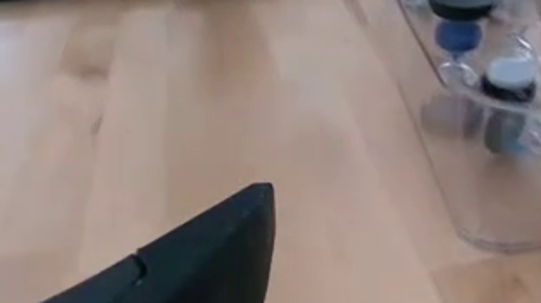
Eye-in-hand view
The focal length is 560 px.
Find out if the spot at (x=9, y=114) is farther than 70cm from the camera Nope
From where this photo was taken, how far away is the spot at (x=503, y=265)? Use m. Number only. 0.302
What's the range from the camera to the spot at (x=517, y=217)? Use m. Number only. 0.330
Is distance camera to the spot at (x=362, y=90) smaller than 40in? Yep
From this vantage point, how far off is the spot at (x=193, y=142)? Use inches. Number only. 16.8
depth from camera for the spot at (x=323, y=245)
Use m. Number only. 0.331
